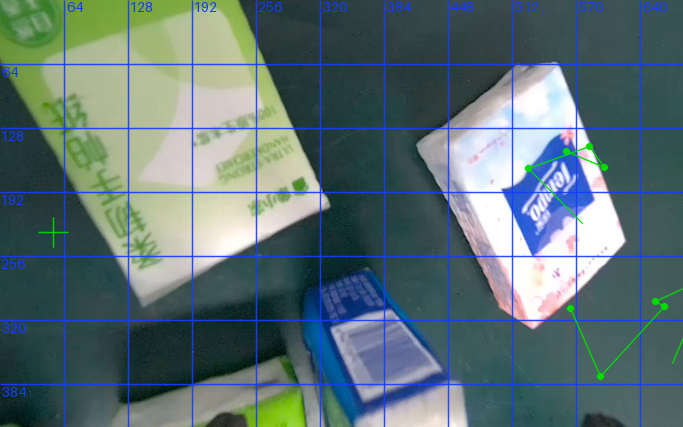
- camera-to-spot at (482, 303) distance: 16.8 centimeters
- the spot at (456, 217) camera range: 15.2 centimeters
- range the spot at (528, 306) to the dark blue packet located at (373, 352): 7.1 centimeters
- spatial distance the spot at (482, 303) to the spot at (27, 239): 14.7 centimeters
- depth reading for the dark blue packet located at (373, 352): 10.0 centimeters
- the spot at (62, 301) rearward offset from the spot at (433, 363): 4.3 centimeters
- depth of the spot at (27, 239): 13.1 centimeters
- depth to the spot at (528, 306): 14.2 centimeters
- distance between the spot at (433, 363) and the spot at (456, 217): 7.0 centimeters
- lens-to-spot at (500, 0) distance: 14.7 centimeters
